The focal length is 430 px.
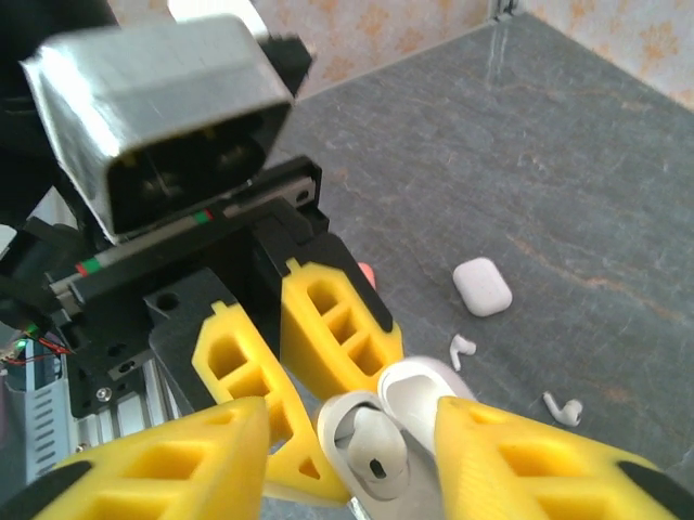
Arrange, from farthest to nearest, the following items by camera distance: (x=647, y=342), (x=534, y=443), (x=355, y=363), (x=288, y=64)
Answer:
(x=647, y=342), (x=355, y=363), (x=288, y=64), (x=534, y=443)

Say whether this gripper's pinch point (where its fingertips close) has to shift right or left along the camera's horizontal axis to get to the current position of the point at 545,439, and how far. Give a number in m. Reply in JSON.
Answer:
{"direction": "right", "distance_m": 0.032}

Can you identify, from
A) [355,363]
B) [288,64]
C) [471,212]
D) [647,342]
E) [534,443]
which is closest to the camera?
[534,443]

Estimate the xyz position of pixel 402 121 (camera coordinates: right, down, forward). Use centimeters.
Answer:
(7.2, -18.9, 59.3)

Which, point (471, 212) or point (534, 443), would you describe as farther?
point (471, 212)

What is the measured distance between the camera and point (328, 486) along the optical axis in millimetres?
112

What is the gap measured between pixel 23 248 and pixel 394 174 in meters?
0.390

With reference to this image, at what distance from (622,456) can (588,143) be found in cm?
55.8

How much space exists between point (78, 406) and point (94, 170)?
429 millimetres

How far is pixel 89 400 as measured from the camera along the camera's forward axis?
0.412m

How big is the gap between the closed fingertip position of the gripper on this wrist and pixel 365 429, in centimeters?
2.3

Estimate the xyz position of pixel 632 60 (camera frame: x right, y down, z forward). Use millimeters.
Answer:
(405, -283, 604)

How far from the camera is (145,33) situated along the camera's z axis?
0.078 meters

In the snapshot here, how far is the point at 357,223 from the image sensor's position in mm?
502

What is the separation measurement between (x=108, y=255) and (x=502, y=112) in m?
0.571

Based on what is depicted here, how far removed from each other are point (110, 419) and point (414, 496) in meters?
0.398

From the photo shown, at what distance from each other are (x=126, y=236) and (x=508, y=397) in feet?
1.140

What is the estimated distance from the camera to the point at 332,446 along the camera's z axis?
0.111m

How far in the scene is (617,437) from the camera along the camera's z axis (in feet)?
1.133

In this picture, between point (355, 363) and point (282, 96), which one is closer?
point (282, 96)

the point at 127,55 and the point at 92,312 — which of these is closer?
the point at 127,55

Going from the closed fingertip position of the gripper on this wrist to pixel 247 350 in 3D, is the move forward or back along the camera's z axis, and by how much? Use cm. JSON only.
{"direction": "forward", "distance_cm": 2.6}

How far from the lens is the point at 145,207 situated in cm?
9.9

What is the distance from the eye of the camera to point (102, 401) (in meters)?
0.410

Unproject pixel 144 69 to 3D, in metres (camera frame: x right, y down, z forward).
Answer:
(-0.037, -0.033, 0.075)

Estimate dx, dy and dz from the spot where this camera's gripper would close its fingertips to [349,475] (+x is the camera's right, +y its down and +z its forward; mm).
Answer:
(-1, 21, 16)

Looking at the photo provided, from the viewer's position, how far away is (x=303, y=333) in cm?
13.4
